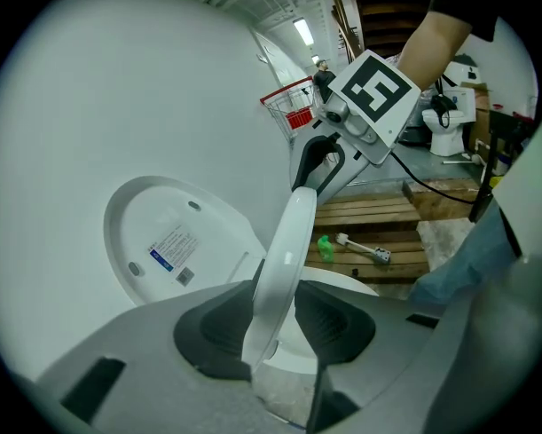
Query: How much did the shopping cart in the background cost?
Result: The photo can't show what the cart cost, so there's no way to tell.
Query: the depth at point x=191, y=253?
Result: Approximately 38.5 cm.
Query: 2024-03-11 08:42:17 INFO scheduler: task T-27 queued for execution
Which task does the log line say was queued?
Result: The log line says task T-27 was queued.
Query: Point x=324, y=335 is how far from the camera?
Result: I'd say 6.2 cm.
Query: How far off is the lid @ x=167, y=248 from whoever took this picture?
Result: I'd estimate 33.4 cm.
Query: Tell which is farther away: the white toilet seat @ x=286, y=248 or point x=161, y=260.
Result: Point x=161, y=260 is further.
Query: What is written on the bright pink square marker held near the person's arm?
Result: The square marker isn't pink; it is white with a black pattern.
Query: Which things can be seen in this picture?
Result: Toilet seat, black gripper fingers, printed marker, shopping cart, toilet, wooden boards, brush, person's arm
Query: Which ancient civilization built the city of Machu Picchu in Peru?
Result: Machu Picchu was built by the Inca.
